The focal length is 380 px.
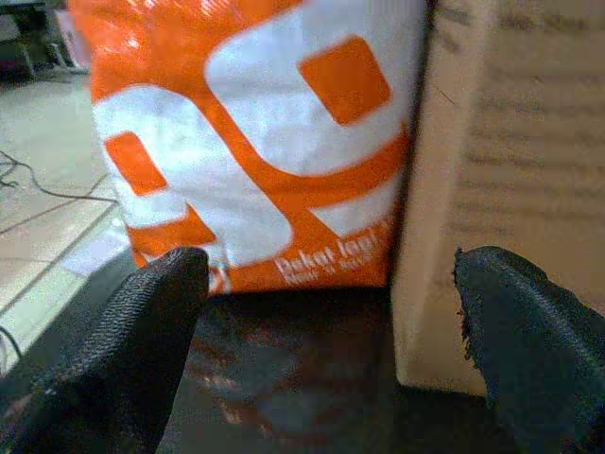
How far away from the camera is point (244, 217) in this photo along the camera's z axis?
0.34m

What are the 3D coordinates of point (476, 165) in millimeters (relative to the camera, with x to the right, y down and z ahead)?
(91, -29, 197)

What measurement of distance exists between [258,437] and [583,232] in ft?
0.84

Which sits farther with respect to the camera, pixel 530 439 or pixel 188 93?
pixel 188 93

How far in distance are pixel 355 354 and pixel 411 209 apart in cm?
14.0

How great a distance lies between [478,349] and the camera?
0.302ft

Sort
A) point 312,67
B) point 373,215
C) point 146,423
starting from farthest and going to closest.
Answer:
point 373,215
point 312,67
point 146,423

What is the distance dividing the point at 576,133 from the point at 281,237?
23.0 cm

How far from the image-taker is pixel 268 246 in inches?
13.88

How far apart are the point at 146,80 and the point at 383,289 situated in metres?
0.29

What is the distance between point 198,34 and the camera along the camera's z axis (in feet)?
0.88

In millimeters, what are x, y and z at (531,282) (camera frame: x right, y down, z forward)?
(46, 12, 76)

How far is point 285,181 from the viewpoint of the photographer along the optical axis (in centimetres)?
31.5

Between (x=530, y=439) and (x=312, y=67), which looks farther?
(x=312, y=67)

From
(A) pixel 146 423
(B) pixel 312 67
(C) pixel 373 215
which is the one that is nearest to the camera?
(A) pixel 146 423

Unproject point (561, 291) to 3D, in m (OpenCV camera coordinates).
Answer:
(0.051, 0.014, 0.074)

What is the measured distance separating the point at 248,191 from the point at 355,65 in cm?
13.0

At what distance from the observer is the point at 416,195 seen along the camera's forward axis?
0.959 ft

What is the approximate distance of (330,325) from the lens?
0.37m

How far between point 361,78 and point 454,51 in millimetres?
77

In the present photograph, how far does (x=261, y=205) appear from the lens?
329mm

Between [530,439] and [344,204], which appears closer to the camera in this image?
[530,439]

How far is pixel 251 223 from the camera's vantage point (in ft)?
1.12
